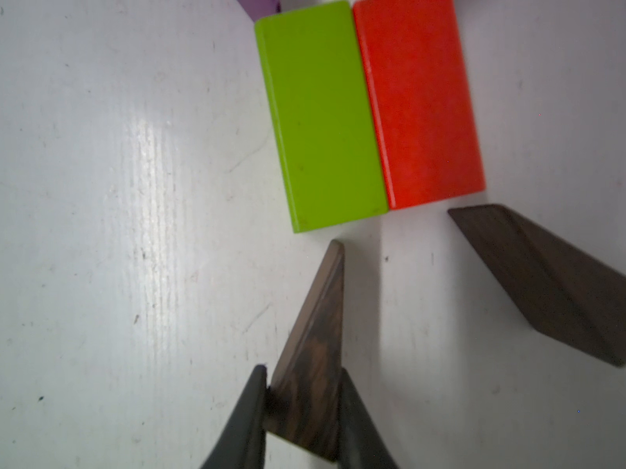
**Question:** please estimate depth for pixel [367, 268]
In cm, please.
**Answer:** I'd estimate 10.9 centimetres.

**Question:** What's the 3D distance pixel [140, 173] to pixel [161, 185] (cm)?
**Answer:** Around 1.0 centimetres.

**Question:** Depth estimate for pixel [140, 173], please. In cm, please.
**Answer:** Somewhere near 10.3 centimetres.

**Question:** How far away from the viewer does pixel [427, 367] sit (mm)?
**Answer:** 113 millimetres.

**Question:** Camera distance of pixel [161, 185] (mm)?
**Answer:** It's about 103 millimetres away.

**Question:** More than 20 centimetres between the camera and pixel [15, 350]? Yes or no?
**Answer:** No.

